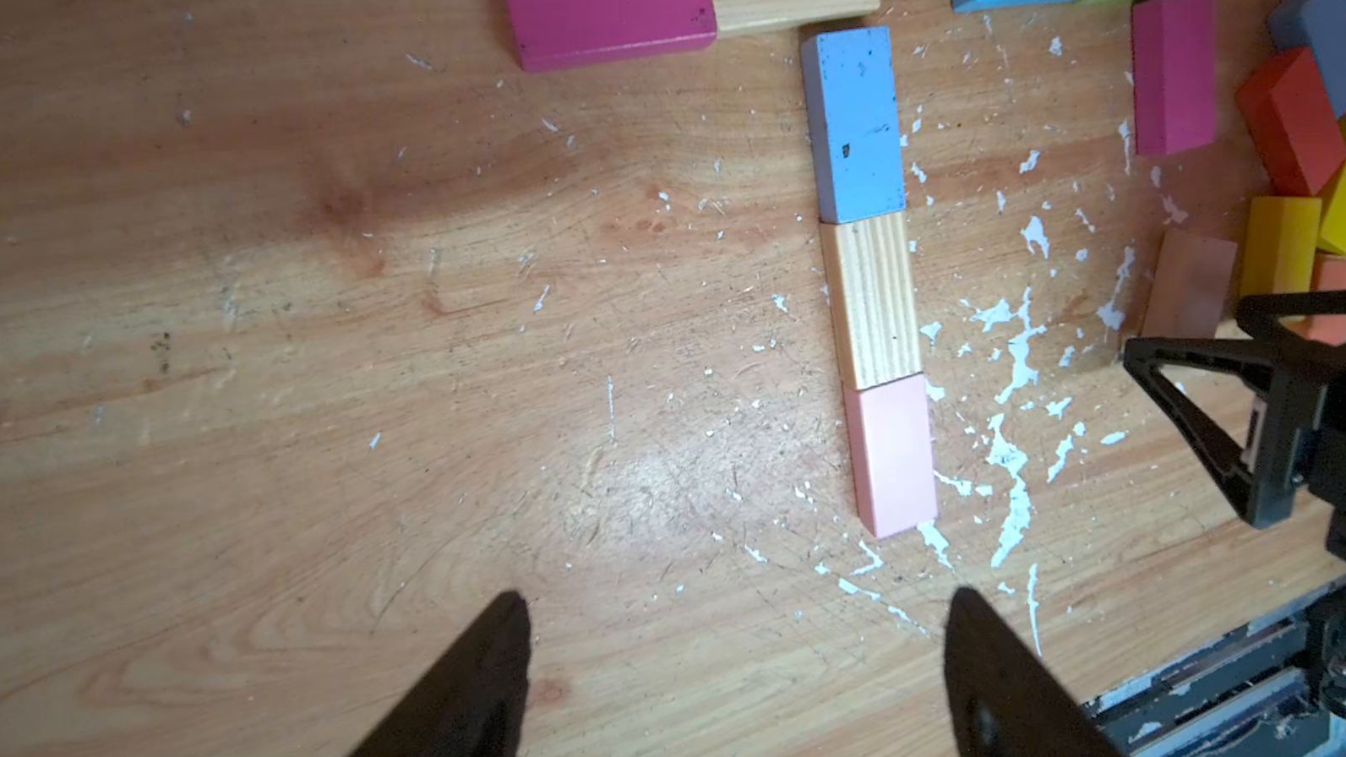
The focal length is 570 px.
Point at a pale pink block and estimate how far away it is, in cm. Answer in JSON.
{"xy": [889, 414], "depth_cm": 22.0}
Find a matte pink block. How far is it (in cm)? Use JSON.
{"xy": [602, 2], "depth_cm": 16.8}
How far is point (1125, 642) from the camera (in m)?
0.30
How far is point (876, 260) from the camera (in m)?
0.21
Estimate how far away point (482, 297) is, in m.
0.18
